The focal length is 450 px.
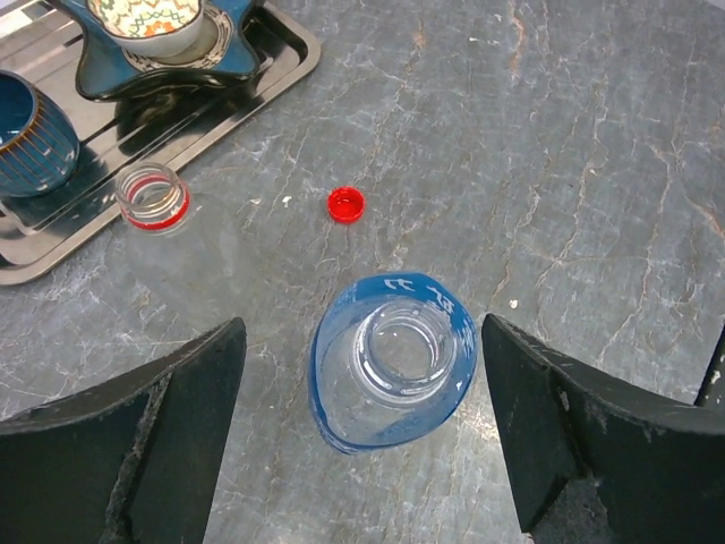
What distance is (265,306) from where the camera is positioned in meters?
0.336

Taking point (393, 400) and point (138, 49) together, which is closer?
point (393, 400)

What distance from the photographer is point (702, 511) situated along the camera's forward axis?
5.7cm

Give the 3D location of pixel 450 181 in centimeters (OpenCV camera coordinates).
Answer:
(7.1, -8.1, 39.0)

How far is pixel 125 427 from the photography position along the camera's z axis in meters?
0.076

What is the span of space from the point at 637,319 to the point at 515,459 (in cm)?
29.3

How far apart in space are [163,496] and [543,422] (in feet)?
0.273

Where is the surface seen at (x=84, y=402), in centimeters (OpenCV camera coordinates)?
(-5.3, 2.4, 8.2)

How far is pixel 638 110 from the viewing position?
43.7 centimetres

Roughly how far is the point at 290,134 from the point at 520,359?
338 mm

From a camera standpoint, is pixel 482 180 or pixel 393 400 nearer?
pixel 393 400

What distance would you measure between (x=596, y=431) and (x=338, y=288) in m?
0.277

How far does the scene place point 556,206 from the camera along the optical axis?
1.271ft

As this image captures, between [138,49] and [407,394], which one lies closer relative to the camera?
[407,394]

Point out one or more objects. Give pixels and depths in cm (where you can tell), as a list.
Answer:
- blue-labelled bottle [391,374]: 13.3 cm
- red cap [347,204]: 36.9 cm
- red neck ring [153,198]

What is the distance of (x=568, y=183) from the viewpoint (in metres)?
0.398

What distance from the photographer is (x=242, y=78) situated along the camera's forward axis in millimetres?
375

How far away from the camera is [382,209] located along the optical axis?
375 millimetres
